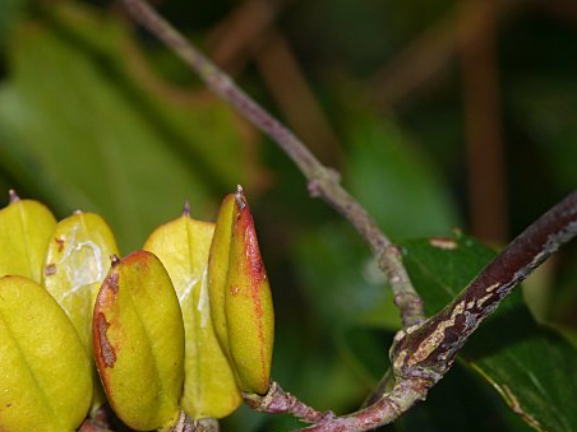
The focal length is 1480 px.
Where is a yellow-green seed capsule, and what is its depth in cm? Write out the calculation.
Location: (197, 316)
Endpoints: (176, 219), (215, 416)
Span in pixels = sqrt((215 - 176)^2 + (416 - 219)^2) = 201 px
Actual span ≈ 1.8 cm
Distance from the camera = focal length * actual span / span in pixels = 1480 * 1.8 / 201 = 13.3 cm
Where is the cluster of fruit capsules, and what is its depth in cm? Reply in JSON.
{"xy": [81, 315], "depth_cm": 13.4}
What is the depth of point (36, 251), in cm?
14.0
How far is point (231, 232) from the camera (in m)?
0.127
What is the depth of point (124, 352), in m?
0.125
